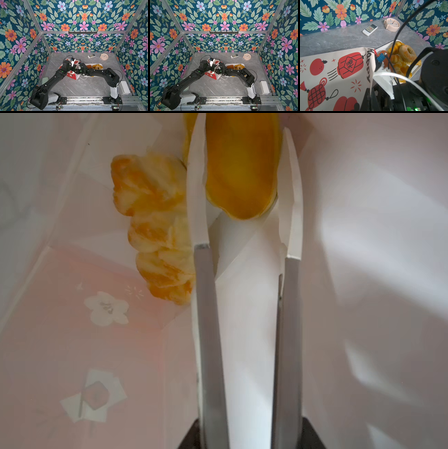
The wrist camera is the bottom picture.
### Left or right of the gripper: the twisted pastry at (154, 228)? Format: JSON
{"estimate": "left"}

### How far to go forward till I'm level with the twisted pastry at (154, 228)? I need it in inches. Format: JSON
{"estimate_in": 5.4}

